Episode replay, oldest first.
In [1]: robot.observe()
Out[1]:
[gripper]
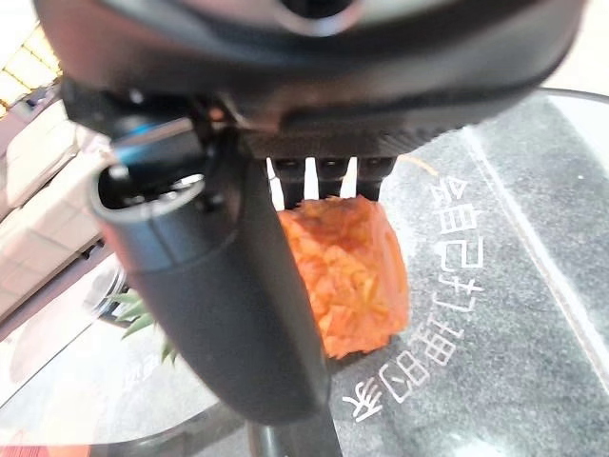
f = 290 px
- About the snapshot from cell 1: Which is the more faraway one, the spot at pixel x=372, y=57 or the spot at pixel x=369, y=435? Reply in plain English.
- My answer is the spot at pixel x=369, y=435.
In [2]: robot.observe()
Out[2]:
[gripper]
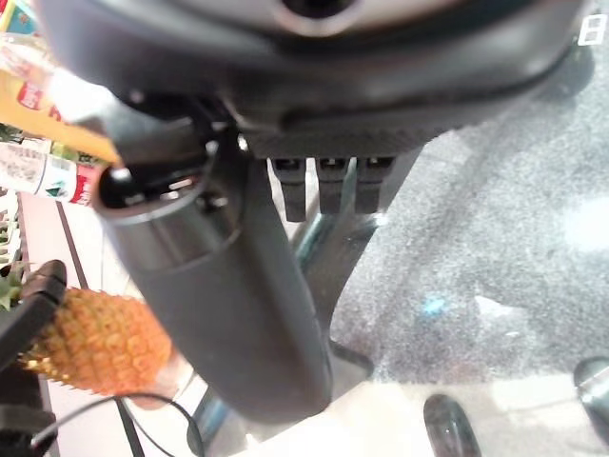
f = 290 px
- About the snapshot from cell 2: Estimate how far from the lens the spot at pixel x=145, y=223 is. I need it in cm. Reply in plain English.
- Looks like 6.1 centimeters.
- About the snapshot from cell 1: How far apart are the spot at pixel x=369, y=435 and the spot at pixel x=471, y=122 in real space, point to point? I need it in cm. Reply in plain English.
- approx 13.6 centimeters
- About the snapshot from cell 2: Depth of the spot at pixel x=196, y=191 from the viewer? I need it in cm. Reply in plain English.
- Estimated at 6.0 centimeters.
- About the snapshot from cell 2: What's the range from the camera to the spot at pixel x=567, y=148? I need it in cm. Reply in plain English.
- 17.6 centimeters, roughly.
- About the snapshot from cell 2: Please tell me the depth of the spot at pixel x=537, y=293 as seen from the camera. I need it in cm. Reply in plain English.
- Around 17.5 centimeters.
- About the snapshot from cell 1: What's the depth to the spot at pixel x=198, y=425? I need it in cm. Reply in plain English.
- The camera is 20.0 centimeters from the spot at pixel x=198, y=425.
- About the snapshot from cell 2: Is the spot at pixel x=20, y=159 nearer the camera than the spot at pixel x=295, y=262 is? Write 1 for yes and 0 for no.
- 0
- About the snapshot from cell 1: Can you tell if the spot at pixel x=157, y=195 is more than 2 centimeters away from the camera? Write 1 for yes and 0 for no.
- 1
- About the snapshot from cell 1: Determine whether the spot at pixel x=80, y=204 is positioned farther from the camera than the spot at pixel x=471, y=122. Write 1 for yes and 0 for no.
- 1
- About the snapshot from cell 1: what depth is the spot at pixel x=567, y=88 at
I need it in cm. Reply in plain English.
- About 15.6 centimeters.
